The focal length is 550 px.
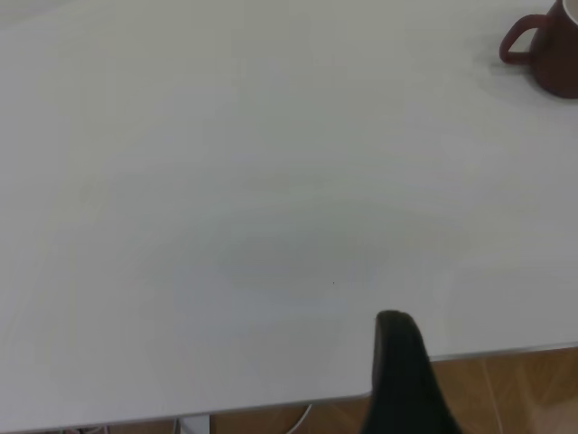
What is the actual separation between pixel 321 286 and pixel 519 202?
18.7 centimetres

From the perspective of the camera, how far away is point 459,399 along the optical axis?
115.8cm

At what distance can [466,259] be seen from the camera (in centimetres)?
46.0

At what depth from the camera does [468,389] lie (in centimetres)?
116.5

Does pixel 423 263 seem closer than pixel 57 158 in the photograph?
Yes

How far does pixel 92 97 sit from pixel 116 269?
7.18 inches

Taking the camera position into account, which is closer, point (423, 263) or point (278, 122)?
point (423, 263)

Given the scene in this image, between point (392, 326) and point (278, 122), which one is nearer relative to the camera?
point (392, 326)

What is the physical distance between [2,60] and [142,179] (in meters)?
0.209

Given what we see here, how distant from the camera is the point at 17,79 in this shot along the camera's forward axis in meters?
0.551

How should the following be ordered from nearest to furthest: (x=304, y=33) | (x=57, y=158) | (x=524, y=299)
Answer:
(x=524, y=299), (x=57, y=158), (x=304, y=33)

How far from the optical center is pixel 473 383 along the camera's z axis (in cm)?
116.8

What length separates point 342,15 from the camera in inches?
22.43

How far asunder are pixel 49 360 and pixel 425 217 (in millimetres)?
327

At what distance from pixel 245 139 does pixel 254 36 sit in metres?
0.122

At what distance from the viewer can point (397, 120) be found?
51.7cm

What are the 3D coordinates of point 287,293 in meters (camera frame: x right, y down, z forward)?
(-0.006, 0.057, 0.453)

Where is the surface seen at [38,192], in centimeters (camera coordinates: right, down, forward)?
(-22.9, -2.8, 49.9)

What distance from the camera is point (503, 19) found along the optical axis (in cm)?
56.0

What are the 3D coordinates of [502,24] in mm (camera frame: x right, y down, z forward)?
(207, -198, 557)

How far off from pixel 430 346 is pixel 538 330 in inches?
3.36

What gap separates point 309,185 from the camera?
0.493 meters

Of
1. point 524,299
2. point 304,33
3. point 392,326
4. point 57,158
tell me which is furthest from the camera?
point 304,33
